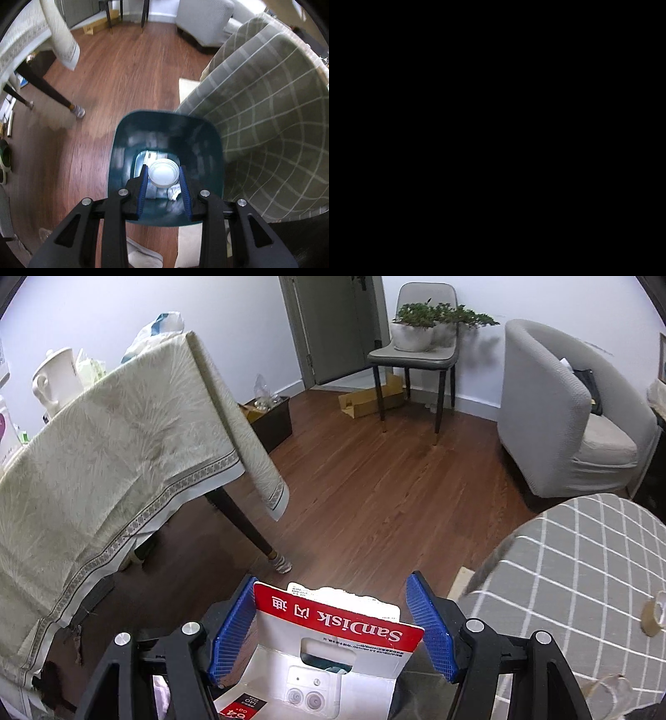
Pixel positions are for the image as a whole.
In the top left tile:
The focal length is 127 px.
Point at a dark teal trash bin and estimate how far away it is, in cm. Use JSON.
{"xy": [121, 161], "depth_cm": 27.6}
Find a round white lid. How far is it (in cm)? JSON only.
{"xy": [163, 175], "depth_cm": 12.0}
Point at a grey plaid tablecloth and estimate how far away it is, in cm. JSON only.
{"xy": [267, 113], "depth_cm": 12.6}
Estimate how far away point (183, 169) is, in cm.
11.0
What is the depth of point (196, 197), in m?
0.074
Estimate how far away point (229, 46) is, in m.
0.219
